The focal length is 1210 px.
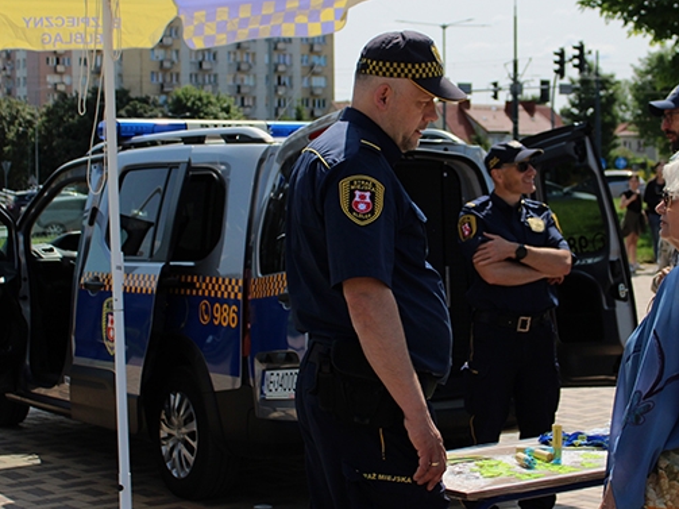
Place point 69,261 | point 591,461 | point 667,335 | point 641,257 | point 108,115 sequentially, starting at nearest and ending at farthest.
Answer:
point 667,335 → point 591,461 → point 108,115 → point 69,261 → point 641,257

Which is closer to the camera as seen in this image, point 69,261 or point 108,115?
point 108,115

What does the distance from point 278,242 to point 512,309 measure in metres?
1.27

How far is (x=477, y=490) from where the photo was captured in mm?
3859

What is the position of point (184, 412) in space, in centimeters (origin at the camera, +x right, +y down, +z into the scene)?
(-86, 88, 684)

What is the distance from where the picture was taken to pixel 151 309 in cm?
675

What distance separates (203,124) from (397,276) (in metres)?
5.62

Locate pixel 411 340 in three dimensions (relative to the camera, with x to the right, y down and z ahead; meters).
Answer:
(0.20, 0.24, 3.37)

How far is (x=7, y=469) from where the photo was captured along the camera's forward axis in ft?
26.7

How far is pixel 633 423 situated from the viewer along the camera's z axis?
3.14 m

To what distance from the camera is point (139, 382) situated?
679cm

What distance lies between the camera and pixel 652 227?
19726 millimetres

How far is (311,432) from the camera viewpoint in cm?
346

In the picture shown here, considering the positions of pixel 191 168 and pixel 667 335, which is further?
pixel 191 168

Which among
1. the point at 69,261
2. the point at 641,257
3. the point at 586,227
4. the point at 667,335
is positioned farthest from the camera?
the point at 641,257

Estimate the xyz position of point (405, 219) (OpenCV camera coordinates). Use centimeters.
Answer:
(18, -10, 335)

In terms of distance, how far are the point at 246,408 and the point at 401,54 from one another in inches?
130

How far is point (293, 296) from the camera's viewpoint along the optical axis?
11.5 ft

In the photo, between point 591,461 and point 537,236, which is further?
point 537,236

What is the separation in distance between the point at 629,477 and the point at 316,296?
987 mm

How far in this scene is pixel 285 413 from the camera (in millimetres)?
6178

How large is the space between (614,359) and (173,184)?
2.75 m

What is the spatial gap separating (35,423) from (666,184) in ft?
24.3
